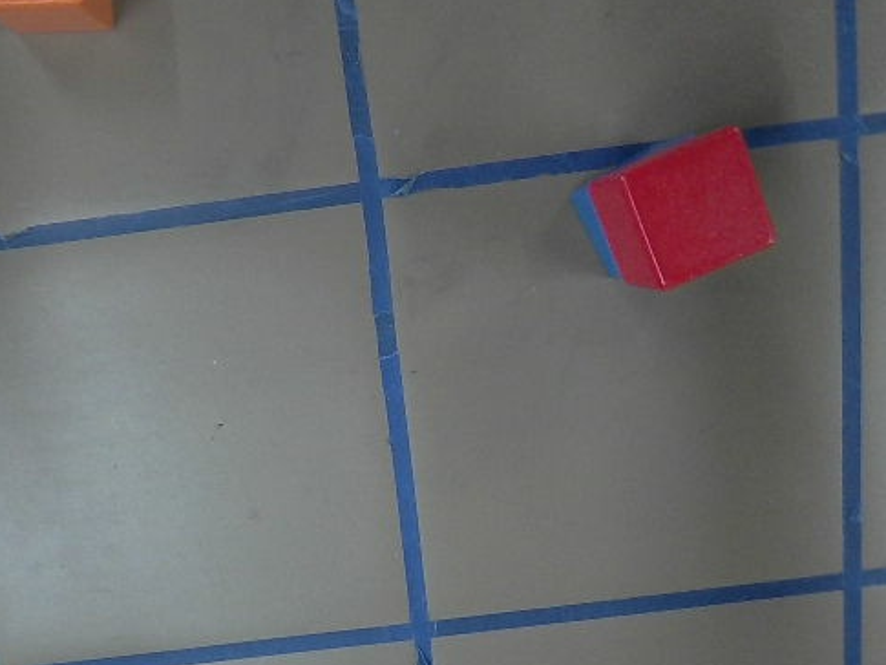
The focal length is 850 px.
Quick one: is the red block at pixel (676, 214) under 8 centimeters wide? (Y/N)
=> Y
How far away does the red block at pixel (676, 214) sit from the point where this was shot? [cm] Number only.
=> 33.6
